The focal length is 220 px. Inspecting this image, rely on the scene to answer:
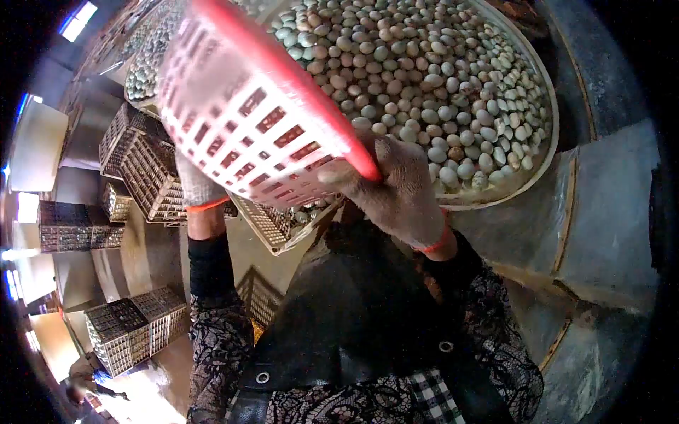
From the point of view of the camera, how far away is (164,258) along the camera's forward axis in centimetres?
134.5

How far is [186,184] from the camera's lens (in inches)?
8.36

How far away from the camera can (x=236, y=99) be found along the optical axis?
0.109 metres

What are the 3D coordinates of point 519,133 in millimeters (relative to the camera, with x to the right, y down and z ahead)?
(549, -252, 433)

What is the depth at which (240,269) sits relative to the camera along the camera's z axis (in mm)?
1365

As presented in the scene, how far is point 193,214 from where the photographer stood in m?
0.234

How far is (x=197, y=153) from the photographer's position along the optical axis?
14.2 cm

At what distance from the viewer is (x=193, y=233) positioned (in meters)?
0.241

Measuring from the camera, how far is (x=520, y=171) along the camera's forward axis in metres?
0.432

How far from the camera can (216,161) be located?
0.149 m
